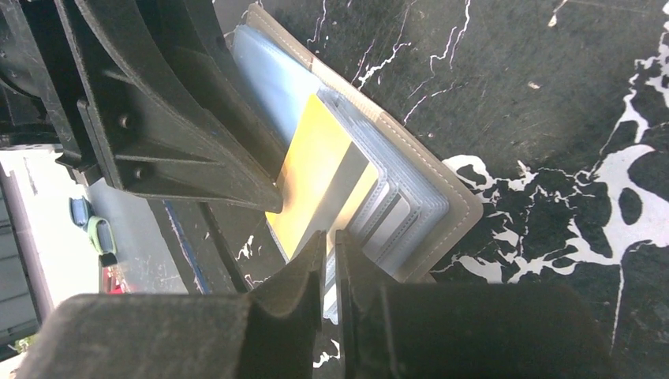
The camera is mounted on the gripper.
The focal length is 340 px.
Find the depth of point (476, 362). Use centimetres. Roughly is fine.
3 cm
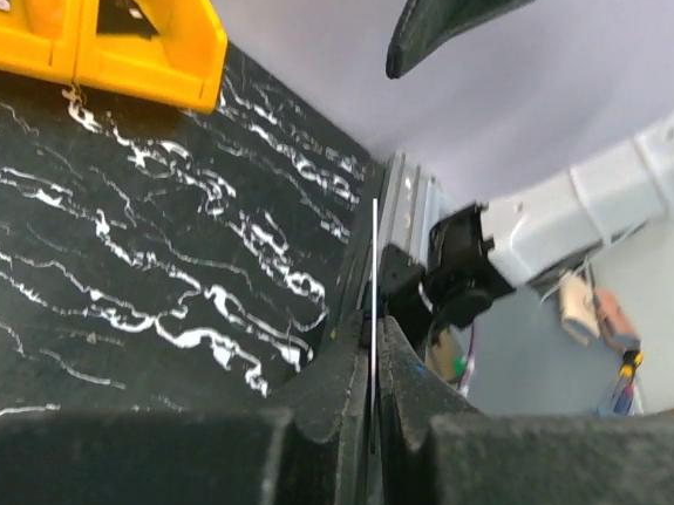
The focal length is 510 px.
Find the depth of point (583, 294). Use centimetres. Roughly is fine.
83 cm
